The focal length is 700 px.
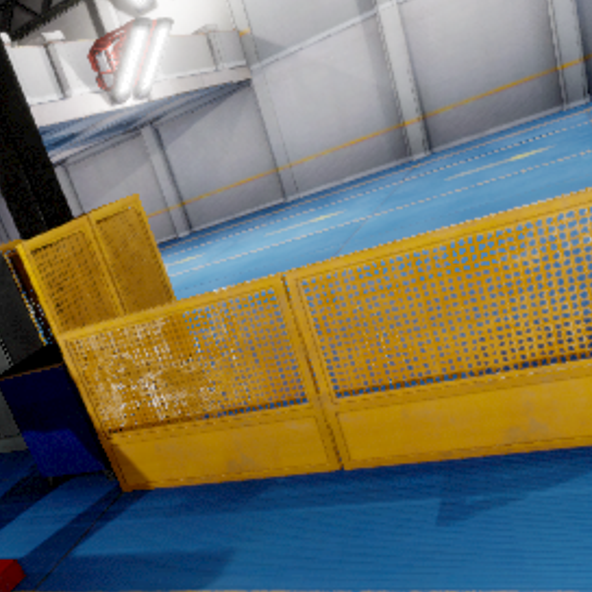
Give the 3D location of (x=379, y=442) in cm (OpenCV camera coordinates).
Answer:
(55, 105, 495)

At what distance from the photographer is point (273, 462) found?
5.24m

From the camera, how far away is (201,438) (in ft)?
17.6

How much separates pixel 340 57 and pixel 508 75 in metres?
4.48

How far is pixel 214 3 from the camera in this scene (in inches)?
902

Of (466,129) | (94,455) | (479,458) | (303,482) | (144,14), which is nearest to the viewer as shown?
(479,458)

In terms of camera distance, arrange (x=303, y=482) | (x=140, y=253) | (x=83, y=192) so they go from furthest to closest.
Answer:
1. (x=83, y=192)
2. (x=140, y=253)
3. (x=303, y=482)

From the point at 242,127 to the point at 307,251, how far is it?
10866 millimetres

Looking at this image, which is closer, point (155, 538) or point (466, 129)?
point (155, 538)

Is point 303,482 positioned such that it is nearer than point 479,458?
No

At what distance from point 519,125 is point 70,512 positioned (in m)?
18.7

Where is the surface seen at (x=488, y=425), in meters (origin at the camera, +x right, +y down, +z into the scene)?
(1.19, 0.87, 4.71)

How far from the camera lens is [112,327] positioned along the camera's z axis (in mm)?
5274

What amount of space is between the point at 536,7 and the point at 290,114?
666 centimetres

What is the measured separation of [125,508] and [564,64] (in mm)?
18649

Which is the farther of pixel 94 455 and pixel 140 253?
pixel 140 253

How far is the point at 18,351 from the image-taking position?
744 centimetres

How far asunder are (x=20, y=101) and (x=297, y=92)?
1677 cm

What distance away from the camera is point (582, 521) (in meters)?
3.84

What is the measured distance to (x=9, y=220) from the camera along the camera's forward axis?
27268mm

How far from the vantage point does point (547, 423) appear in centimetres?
460

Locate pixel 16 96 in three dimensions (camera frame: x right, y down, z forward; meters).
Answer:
(-2.68, -1.85, 6.68)

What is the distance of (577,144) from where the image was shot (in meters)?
15.2
